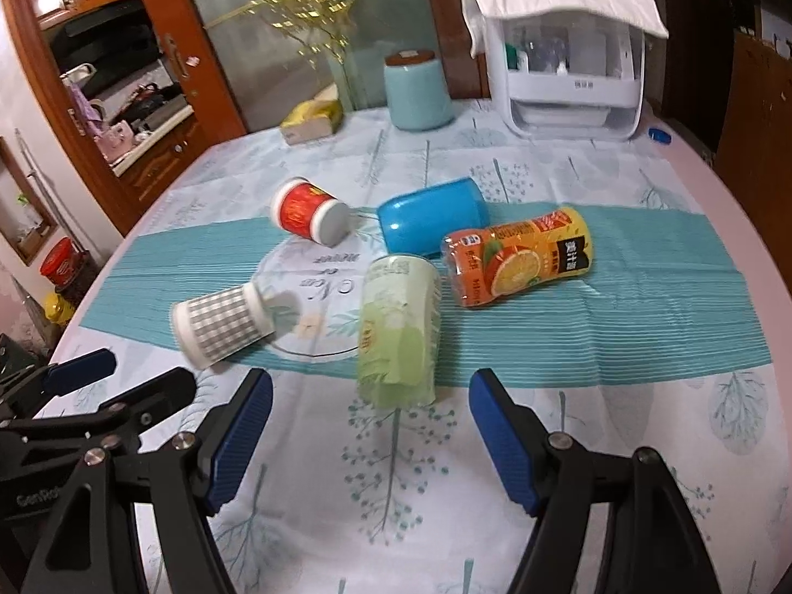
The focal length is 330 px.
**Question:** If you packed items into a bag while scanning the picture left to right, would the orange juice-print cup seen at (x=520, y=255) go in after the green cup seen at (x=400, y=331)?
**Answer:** yes

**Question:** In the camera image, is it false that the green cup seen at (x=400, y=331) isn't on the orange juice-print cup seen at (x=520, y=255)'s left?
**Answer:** yes

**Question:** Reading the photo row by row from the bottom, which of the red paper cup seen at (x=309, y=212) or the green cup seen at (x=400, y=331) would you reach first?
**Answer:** the green cup

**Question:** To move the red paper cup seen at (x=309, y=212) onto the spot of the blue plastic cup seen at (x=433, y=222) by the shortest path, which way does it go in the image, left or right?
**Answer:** right

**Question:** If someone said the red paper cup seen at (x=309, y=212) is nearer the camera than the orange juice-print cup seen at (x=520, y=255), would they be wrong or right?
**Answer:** wrong

